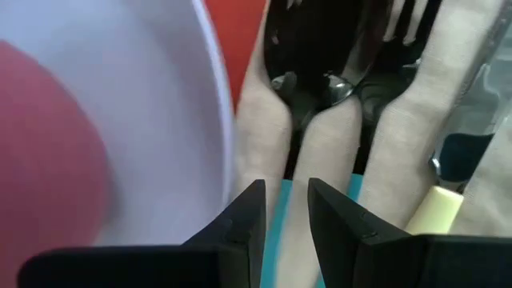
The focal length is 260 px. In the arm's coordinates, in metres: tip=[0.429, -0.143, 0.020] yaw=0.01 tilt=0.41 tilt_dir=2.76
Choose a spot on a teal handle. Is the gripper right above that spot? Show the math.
Teal handle: pixel (278, 232)
Where the gripper would land: (292, 180)
Error right in the picture ≈ -0.005 m
Error up in the picture ≈ -0.027 m
Picture right, in the arm's axes = (cos(yaw), sin(yaw)) = (cos(0.01), sin(0.01)) = (1.000, 0.010)
Picture up, in the arm's axes = (-sin(yaw), cos(yaw)) = (-0.010, 1.000)
Move = error right × picture right + error up × picture up = -0.005 × (1.000, 0.010) + (-0.027) × (-0.010, 1.000) = (-0.005, -0.027) m
Target = tip + move = (0.429, -0.143) + (-0.005, -0.027) = (0.424, -0.170) m
Distance to move = √((-0.005)² + (-0.027)²) = 0.027 m
Lined up (within 0.02 m)? 0.027 ≥ 0.02, so no
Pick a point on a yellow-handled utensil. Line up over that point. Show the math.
Yellow-handled utensil: pixel (436, 210)
Where the gripper would land: (292, 180)
Error right in the picture ≈ 0.057 m
Error up in the picture ≈ -0.004 m
Picture right, in the arm's axes = (cos(yaw), sin(yaw)) = (cos(0.01), sin(0.01)) = (1.000, 0.010)
Picture up, in the arm's axes = (-sin(yaw), cos(yaw)) = (-0.010, 1.000)
Move = error right × picture right + error up × picture up = 0.057 × (1.000, 0.010) + (-0.004) × (-0.010, 1.000) = (0.057, -0.003) m
Target = tip + move = (0.429, -0.143) + (0.057, -0.003) = (0.486, -0.146) m
Distance to move = √(0.057² + (-0.003)²) = 0.057 m
Lined up before the move (within 0.02 m)? 0.057 ≥ 0.02, so no
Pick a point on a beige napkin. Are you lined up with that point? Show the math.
Beige napkin: pixel (256, 120)
Where the gripper would land: (292, 180)
Error right in the picture ≈ -0.016 m
Error up in the picture ≈ 0.027 m
Picture right, in the arm's axes = (cos(yaw), sin(yaw)) = (cos(0.01), sin(0.01)) = (1.000, 0.010)
Picture up, in the arm's axes = (-sin(yaw), cos(yaw)) = (-0.010, 1.000)
Move = error right × picture right + error up × picture up = -0.016 × (1.000, 0.010) + 0.027 × (-0.010, 1.000) = (-0.016, 0.027) m
Target = tip + move = (0.429, -0.143) + (-0.016, 0.027) = (0.413, -0.116) m
Distance to move = √((-0.016)² + 0.027²) = 0.031 m
Lined up (within 0.02 m)? 0.031 ≥ 0.02, so no
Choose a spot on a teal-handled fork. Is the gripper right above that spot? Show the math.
Teal-handled fork: pixel (384, 80)
Where the gripper would land: (292, 180)
Error right in the picture ≈ 0.034 m
Error up in the picture ≈ 0.045 m
Picture right, in the arm's axes = (cos(yaw), sin(yaw)) = (cos(0.01), sin(0.01)) = (1.000, 0.010)
Picture up, in the arm's axes = (-sin(yaw), cos(yaw)) = (-0.010, 1.000)
Move = error right × picture right + error up × picture up = 0.034 × (1.000, 0.010) + 0.045 × (-0.010, 1.000) = (0.034, 0.045) m
Target = tip + move = (0.429, -0.143) + (0.034, 0.045) = (0.463, -0.098) m
Distance to move = √(0.034² + 0.045²) = 0.056 m
Lined up (within 0.02 m)? 0.056 ≥ 0.02, so no
